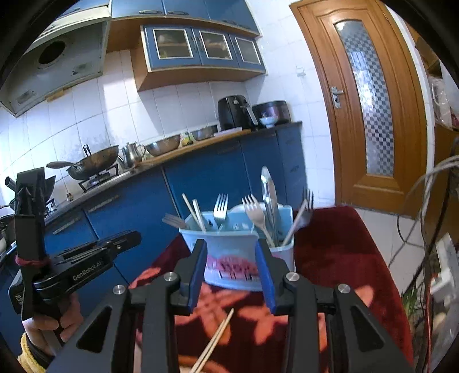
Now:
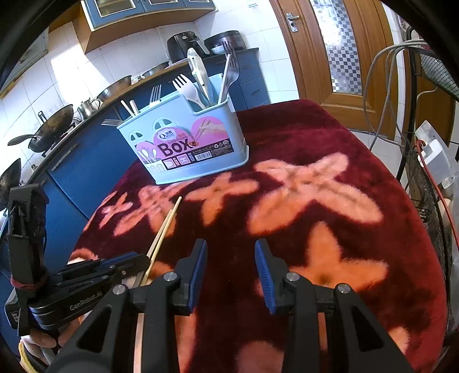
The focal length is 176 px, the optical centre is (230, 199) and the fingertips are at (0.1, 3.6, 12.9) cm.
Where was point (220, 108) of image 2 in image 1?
[287, 251]
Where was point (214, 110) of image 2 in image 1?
[281, 252]
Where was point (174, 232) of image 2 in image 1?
[228, 343]
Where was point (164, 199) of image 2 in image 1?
[216, 304]
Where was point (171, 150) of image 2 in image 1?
[231, 268]
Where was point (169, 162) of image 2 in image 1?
[226, 273]
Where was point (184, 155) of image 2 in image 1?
[242, 273]
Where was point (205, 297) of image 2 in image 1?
out of view
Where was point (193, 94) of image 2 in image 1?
[260, 219]
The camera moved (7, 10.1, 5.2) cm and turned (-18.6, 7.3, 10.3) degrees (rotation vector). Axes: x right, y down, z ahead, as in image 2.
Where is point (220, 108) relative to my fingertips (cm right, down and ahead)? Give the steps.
Same point in image 1: (287, 251)
Lens distortion: too large to triangulate
Estimated depth: about 21.5 cm
Right of the camera: about -1.3 cm
Down from the camera: about -12.2 cm
From the fingertips = (right, down, depth) - fingertips = (-1.3, -12.2, 21.5) - (0.1, 3.6, 12.9) = (-1.4, -15.8, 8.6) cm
Between the fingers? no
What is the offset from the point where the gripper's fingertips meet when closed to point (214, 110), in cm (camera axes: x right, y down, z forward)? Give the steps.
Same point in image 1: (281, 252)
Lens distortion: too large to triangulate
Estimated depth: about 21.4 cm
Right of the camera: about -2.1 cm
Down from the camera: about -11.9 cm
From the fingertips = (right, down, depth) - fingertips = (-2.1, -11.9, 21.4) - (0.1, 3.6, 12.9) = (-2.2, -15.5, 8.5) cm
Between the fingers? no
